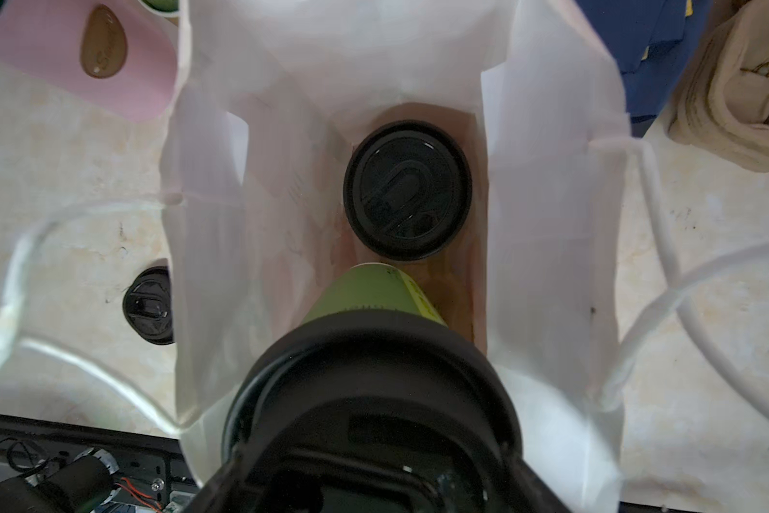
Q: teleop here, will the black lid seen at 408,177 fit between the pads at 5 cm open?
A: no
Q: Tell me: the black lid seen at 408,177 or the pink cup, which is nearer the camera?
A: The closer one is the black lid.
